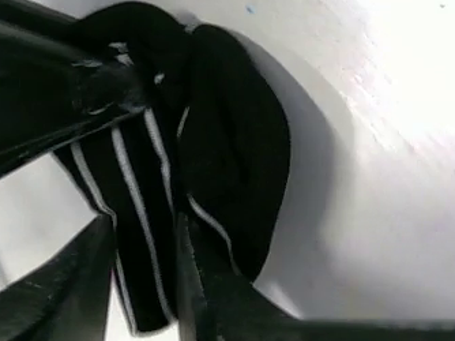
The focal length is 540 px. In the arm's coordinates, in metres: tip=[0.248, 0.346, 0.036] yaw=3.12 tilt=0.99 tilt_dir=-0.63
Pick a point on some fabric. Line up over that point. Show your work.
Fabric: pixel (203, 156)
Spot straight below the gripper: (149, 227)
Offset right in the image ≈ 0.013 m
Offset up in the image ≈ 0.023 m
Image right, in the arm's axes = (cos(yaw), sin(yaw)) = (cos(3.12), sin(3.12)) = (-1.000, 0.022)
Image up, in the arm's axes = (-sin(yaw), cos(yaw)) = (-0.022, -1.000)
Move = offset right × image right + offset up × image up = 0.013 × (-1.000, 0.022) + 0.023 × (-0.022, -1.000) = (-0.014, -0.023) m
New position = tip + move = (0.248, 0.346) + (-0.014, -0.023) = (0.234, 0.323) m
Distance to move = √((-0.014)² + (-0.023)²) = 0.027 m
Already lined up (within 0.02 m)? 0.027 ≥ 0.02, so no
